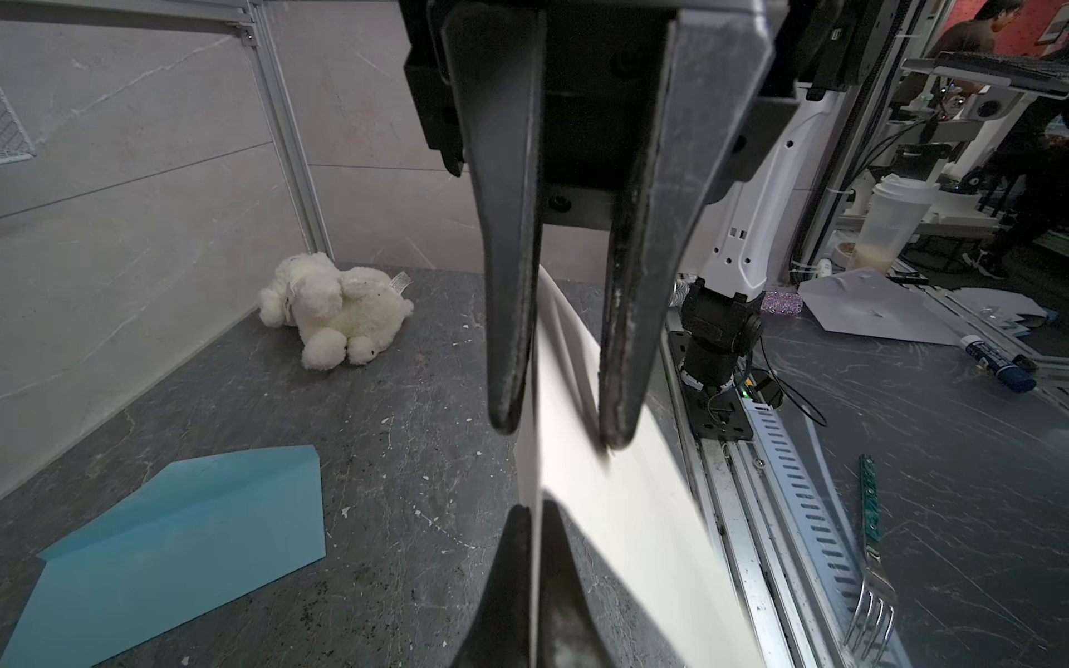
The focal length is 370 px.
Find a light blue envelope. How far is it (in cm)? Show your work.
Position in the image: (217, 527)
Edges: (128, 496), (186, 621)
Size in pixels = √((186 - 128)² + (621 - 496)²) = 138 px
True size ≈ 12.4 cm
Distance = focal length × true size / size in pixels = 370 × 12.4 / 138 = 33.2 cm
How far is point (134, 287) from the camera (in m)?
0.51
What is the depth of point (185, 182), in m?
0.57
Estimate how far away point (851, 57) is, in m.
0.30
